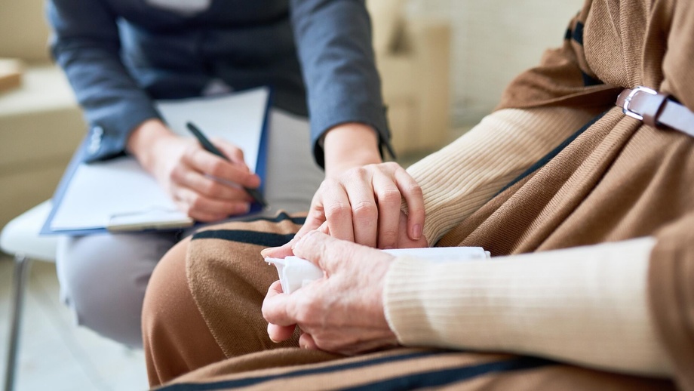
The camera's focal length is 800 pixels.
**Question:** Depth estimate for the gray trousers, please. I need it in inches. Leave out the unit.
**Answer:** 34.0

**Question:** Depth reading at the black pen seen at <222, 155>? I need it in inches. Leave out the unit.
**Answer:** 35.3

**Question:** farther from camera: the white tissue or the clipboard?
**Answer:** clipboard

